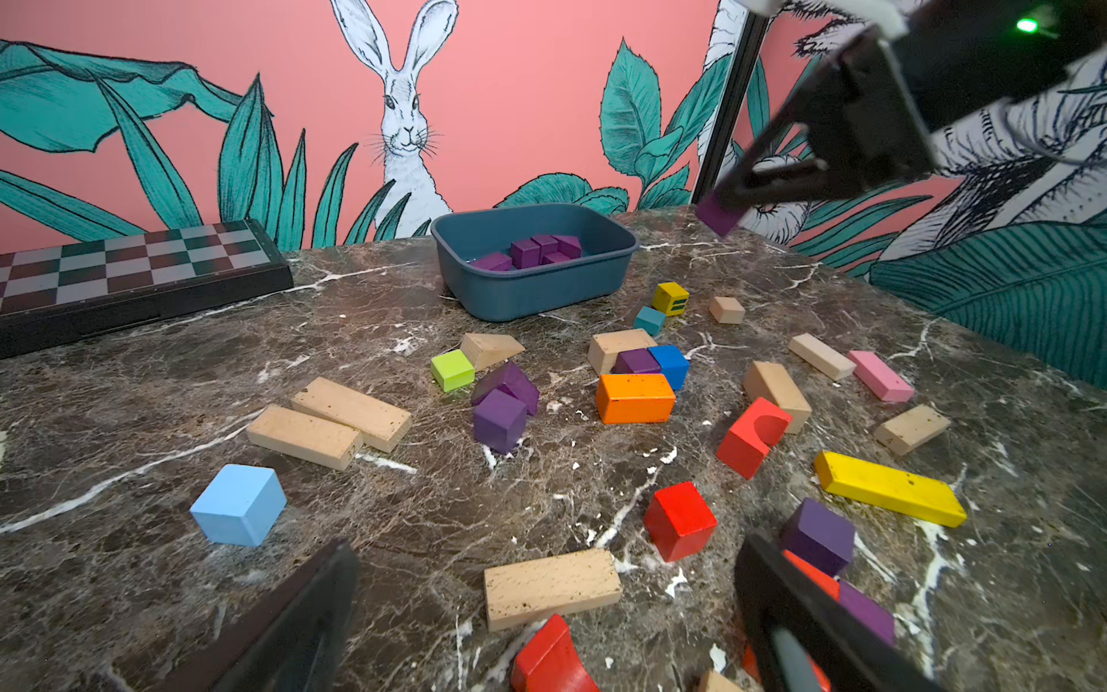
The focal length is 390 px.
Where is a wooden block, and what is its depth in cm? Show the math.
Location: (571, 582)
Edges: (486, 600), (617, 575)
Size in pixels = √((617 − 486)² + (600 − 575)²) = 133 px
Actual size ≈ 7.3 cm
Distance = focal length × actual size ÷ size in pixels = 390 × 7.3 ÷ 133 = 21.4 cm
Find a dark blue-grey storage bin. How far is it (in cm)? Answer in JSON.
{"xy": [501, 296], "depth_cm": 40.9}
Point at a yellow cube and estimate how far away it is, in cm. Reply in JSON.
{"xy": [670, 299], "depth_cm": 46.1}
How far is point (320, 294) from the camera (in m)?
0.43
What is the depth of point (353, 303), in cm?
42.6
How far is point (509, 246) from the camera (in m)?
0.57
